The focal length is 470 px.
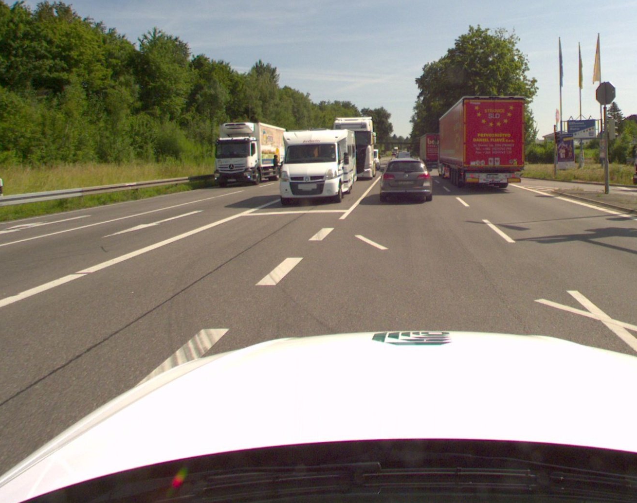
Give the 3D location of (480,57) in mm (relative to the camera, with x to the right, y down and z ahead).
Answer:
(18888, -22046, 50103)

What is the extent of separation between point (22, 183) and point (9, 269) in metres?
15.6

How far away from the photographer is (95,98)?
1830 inches

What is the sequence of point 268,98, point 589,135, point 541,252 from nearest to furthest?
point 541,252
point 589,135
point 268,98

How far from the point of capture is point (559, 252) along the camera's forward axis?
23.1ft

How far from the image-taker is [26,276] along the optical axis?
26.1 ft

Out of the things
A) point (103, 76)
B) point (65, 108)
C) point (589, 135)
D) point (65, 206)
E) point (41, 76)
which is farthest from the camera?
point (103, 76)

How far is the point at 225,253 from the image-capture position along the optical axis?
8.32m

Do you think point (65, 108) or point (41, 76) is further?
point (41, 76)

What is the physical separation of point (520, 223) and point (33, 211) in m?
16.5

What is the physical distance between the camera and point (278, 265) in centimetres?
728

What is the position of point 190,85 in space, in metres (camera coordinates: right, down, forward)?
(-16.55, -21.59, 63.15)

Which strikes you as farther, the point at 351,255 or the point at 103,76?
the point at 103,76

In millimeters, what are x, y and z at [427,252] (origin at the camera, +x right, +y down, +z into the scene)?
(1764, 27, 7463)

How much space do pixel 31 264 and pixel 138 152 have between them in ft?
131

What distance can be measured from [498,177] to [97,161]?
3482 centimetres

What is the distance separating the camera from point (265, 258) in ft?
25.1

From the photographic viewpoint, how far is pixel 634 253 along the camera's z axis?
267 inches

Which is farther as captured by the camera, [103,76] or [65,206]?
[103,76]

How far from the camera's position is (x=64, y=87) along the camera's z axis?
4671 centimetres

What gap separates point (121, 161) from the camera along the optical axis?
42.8 meters

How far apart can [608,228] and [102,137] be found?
43875 millimetres

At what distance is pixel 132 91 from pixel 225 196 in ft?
108
